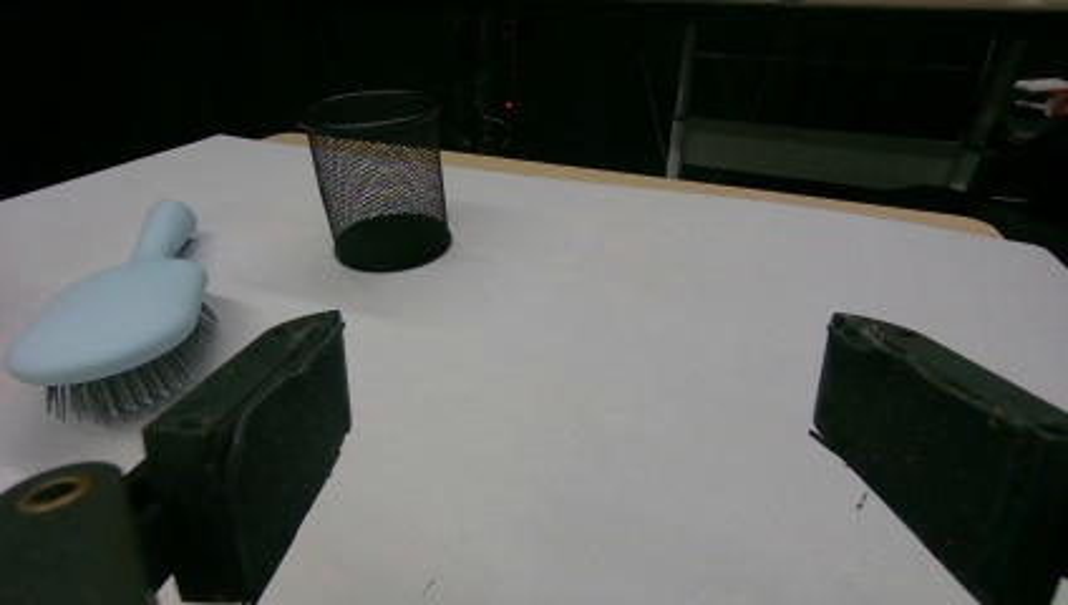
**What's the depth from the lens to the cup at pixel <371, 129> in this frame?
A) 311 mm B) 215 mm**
A

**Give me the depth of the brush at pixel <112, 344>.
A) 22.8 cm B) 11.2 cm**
A

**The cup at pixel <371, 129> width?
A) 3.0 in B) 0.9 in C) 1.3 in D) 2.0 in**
A

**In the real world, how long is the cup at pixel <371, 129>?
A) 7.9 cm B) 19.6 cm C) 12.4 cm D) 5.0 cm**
C

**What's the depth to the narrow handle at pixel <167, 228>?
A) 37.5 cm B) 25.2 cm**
A

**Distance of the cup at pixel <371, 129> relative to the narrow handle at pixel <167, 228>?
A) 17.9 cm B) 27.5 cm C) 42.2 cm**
A

